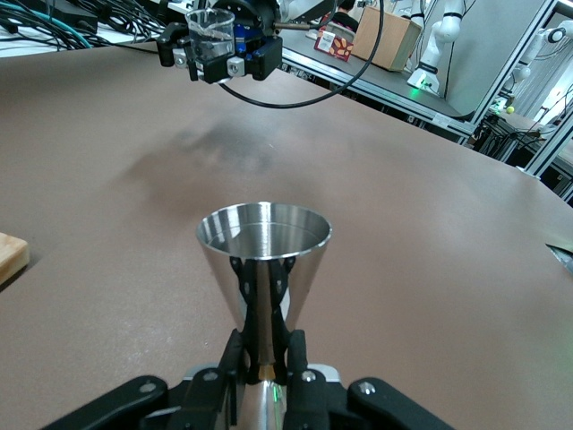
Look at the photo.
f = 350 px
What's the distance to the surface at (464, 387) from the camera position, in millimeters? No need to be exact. 285 mm
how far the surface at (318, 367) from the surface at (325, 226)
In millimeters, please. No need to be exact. 55 mm
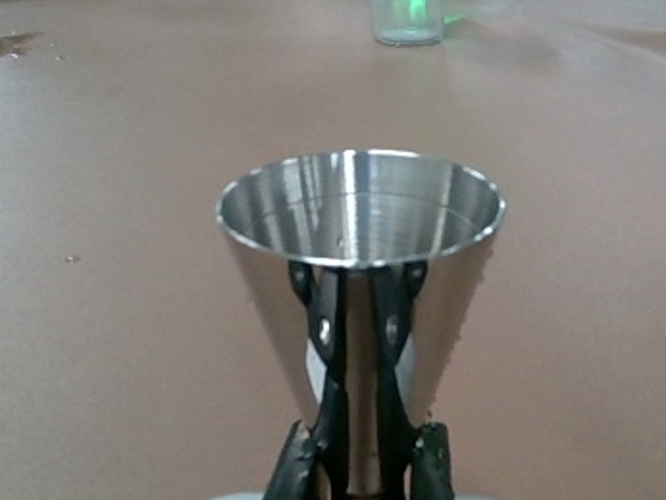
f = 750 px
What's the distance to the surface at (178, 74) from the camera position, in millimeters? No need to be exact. 638 mm
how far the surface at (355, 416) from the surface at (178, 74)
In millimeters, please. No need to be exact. 555 mm
